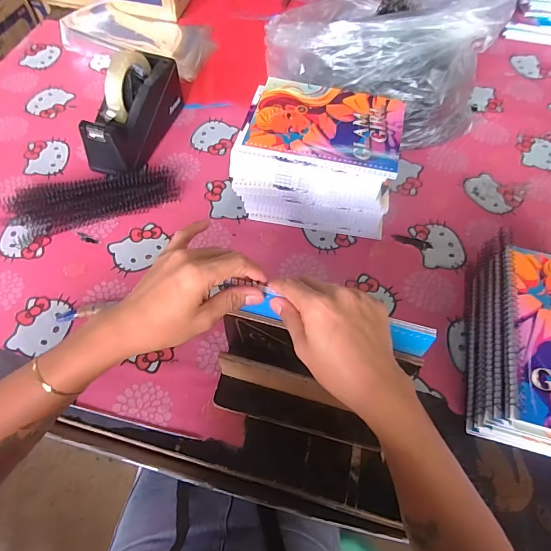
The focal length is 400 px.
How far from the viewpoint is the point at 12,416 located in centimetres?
30.8

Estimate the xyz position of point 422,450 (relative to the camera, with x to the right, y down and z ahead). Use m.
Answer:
(0.115, 0.137, 0.314)

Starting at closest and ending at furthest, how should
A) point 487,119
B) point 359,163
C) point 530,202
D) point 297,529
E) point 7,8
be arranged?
point 359,163 → point 297,529 → point 530,202 → point 487,119 → point 7,8

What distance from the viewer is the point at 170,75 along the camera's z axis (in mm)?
652

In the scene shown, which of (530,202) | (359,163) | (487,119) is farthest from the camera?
(487,119)

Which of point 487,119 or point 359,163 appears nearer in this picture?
point 359,163

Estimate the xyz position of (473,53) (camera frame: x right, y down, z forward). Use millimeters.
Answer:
(310, -348, 628)

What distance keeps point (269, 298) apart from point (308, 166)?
8.65 inches

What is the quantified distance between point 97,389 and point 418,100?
0.603 meters

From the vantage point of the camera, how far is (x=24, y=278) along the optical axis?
537 millimetres

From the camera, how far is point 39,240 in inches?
22.36

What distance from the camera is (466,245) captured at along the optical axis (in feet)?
1.933

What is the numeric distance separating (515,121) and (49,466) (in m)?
1.501

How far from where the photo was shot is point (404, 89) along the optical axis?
600mm

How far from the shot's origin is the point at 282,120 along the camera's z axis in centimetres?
53.0

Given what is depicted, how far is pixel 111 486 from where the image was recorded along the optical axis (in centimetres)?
121.7

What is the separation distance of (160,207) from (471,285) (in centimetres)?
45.8

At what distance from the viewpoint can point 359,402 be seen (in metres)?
0.306

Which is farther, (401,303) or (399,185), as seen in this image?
(399,185)

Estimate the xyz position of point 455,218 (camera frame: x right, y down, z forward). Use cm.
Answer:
(27.6, -8.8, 61.7)

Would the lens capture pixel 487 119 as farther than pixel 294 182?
Yes

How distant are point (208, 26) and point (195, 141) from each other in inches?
14.05

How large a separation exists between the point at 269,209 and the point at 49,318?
33.5cm
